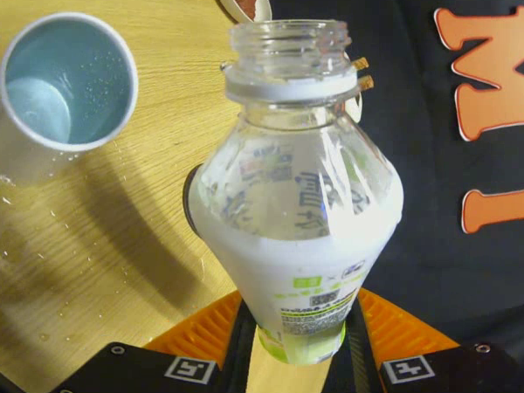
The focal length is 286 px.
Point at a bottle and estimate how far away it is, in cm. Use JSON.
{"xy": [295, 196], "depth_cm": 6.7}
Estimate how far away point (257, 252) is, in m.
0.07
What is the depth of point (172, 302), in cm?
23.2
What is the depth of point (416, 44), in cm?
57.1
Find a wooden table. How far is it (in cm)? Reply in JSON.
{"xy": [103, 240], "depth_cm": 18.6}
